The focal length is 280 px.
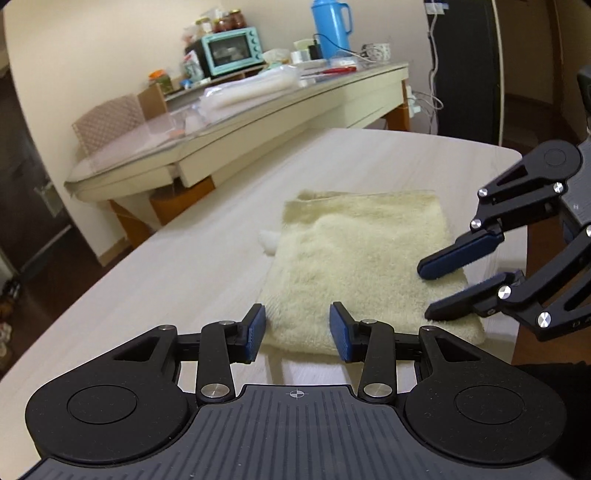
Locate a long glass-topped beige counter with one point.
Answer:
(259, 122)

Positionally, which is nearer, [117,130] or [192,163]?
[192,163]

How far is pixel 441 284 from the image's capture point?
166 mm

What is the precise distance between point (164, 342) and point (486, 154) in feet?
1.370

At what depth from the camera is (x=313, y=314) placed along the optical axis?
0.556 feet

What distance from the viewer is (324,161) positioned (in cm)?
37.9

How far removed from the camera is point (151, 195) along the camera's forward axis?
0.385m

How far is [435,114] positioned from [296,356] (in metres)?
1.175

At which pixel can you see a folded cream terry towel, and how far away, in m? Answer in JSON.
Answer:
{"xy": [362, 266], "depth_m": 0.189}

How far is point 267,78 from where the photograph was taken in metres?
0.459

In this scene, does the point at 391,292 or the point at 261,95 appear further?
the point at 261,95

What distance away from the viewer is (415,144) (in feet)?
1.203

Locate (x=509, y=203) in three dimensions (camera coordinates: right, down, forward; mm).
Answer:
(133, -25, 132)

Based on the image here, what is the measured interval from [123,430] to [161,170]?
0.350 m

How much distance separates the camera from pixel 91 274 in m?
1.489

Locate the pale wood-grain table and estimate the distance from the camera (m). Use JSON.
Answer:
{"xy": [166, 281], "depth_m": 0.252}

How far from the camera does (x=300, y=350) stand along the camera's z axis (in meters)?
0.160

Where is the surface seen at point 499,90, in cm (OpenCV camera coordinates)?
(79.6, -59.9, 72.6)

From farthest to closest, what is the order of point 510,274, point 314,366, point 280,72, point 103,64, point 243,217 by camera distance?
point 103,64 > point 280,72 > point 243,217 > point 314,366 > point 510,274

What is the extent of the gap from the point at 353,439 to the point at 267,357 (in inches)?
5.16
